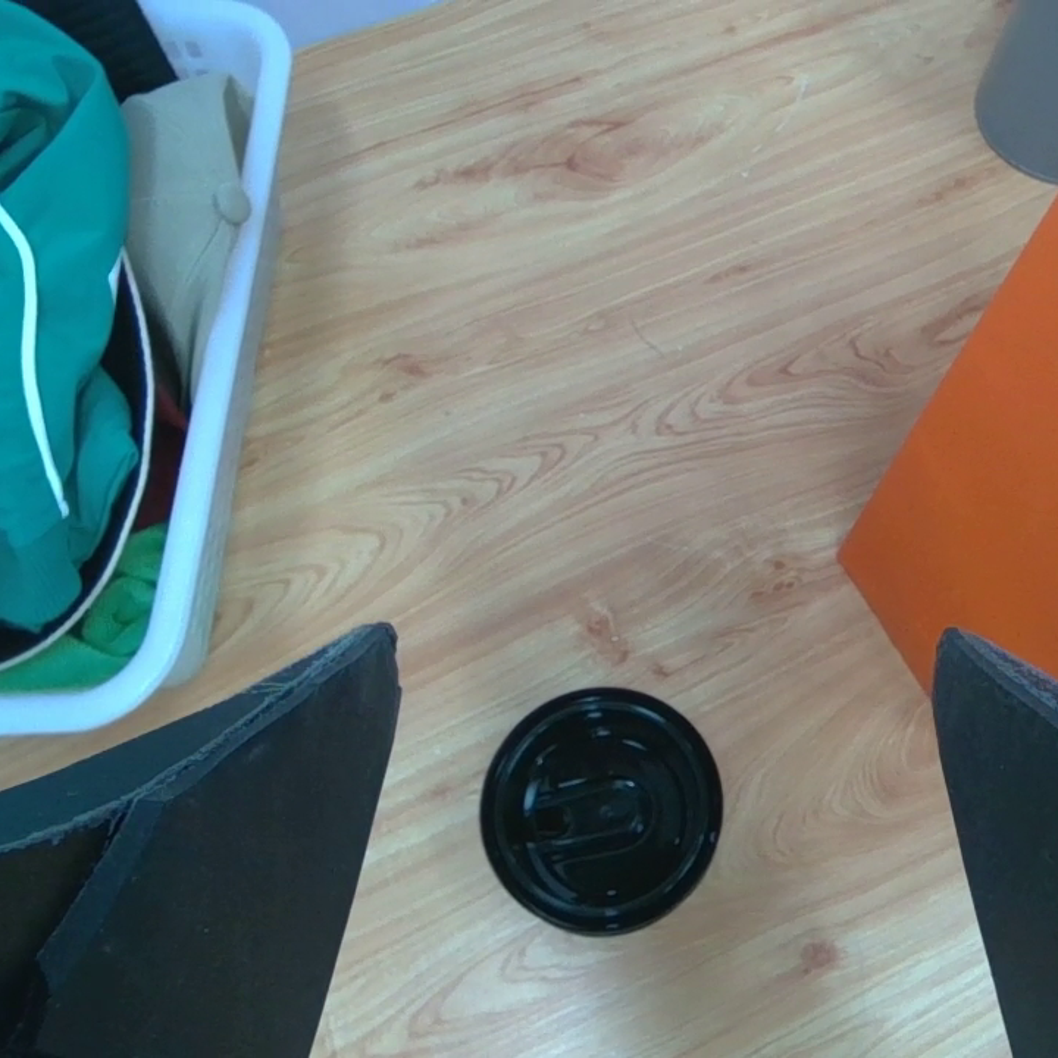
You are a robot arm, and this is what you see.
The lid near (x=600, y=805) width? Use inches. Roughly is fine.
Probably around 4 in.
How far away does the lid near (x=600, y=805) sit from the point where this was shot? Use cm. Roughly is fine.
37 cm from the camera.
